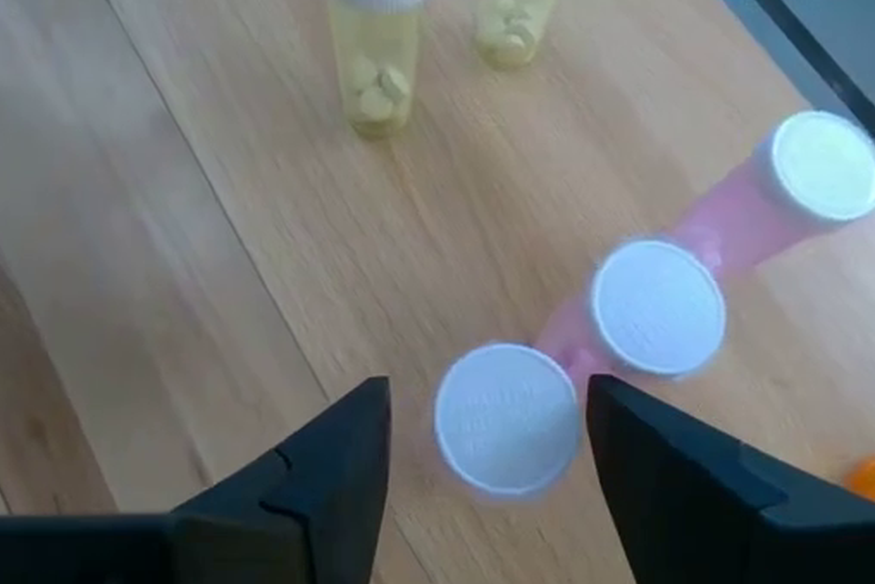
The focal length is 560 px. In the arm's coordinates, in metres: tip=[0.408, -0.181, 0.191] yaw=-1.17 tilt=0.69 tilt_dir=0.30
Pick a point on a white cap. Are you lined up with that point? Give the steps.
White cap: pixel (505, 403)
Going straight down, the gripper lands at: (499, 399)
Gap right in the picture: about -0.001 m
Gap up in the picture: about -0.002 m
Picture right, in the arm's axes = (cos(yaw), sin(yaw)) = (cos(-1.17), sin(-1.17)) = (0.390, -0.921)
Picture up, in the arm's axes = (-sin(yaw), cos(yaw)) = (0.921, 0.390)
Move = gap right * picture right + gap up * picture up = -0.001 * (0.390, -0.921) + (-0.002) * (0.921, 0.390) = (-0.002, 0.000) m
New position = tip + move = (0.408, -0.181) + (-0.002, 0.000) = (0.406, -0.181) m
Distance to move = sqrt((-0.002)^2 + 0.000^2) = 0.002 m
Lined up (within 0.02 m)? 0.002 < 0.02, so yes
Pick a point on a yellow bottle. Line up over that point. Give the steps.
Yellow bottle: pixel (362, 42)
Going straight down, the gripper lands at: (499, 399)
Gap right in the picture: about -0.032 m
Gap up in the picture: about 0.095 m
Picture right, in the arm's axes = (cos(yaw), sin(yaw)) = (cos(-1.17), sin(-1.17)) = (0.390, -0.921)
Picture up, in the arm's axes = (-sin(yaw), cos(yaw)) = (0.921, 0.390)
Move = gap right * picture right + gap up * picture up = -0.032 * (0.390, -0.921) + 0.095 * (0.921, 0.390) = (0.075, 0.067) m
New position = tip + move = (0.408, -0.181) + (0.075, 0.067) = (0.483, -0.114) m
Distance to move = sqrt(0.075^2 + 0.067^2) = 0.101 m
Lined up before the move (within 0.02 m)? 0.101 >= 0.02, so no
